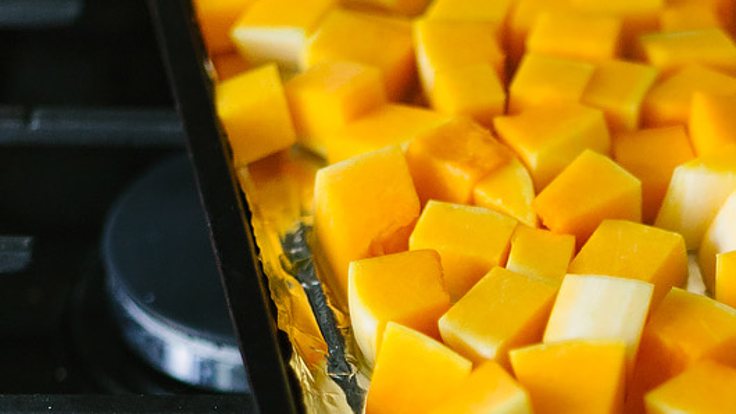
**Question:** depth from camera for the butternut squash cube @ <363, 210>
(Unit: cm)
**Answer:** 56.8

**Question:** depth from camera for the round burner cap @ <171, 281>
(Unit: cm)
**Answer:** 59.3

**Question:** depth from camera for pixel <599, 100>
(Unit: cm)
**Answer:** 60.7

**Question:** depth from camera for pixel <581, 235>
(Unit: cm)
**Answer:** 57.4

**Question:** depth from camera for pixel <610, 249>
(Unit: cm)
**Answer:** 55.8

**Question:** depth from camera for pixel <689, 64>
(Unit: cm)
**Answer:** 62.3

